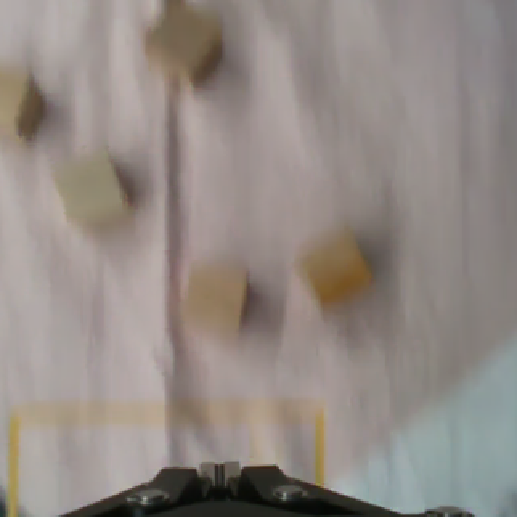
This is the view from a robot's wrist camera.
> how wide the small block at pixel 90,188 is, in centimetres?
3.0cm.
